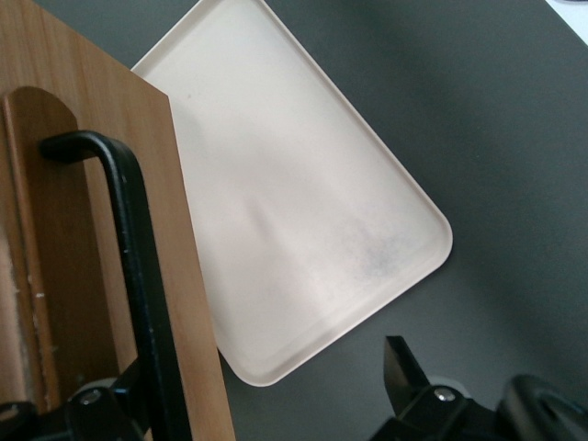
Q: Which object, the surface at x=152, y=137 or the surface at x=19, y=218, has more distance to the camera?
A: surface at x=152, y=137
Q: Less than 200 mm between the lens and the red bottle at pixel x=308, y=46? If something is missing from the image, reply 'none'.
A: none
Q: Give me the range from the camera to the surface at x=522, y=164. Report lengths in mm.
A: 325
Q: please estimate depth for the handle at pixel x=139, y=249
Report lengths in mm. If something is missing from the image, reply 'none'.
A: 121
